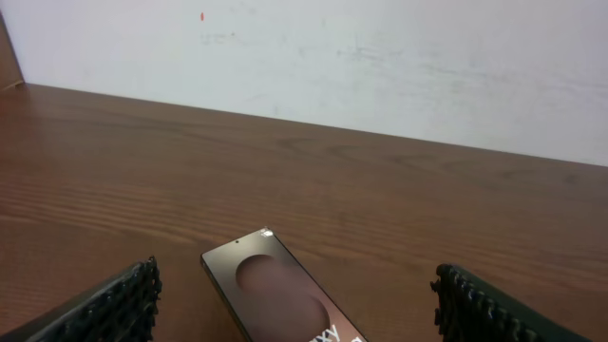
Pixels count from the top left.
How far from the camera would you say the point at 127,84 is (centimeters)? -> Approximately 58.1cm.
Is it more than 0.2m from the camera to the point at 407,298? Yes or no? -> Yes.
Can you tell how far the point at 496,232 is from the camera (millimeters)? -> Approximately 403mm.
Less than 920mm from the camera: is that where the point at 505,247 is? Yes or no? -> Yes.
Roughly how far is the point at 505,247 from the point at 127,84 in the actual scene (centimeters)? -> Approximately 67.2cm.
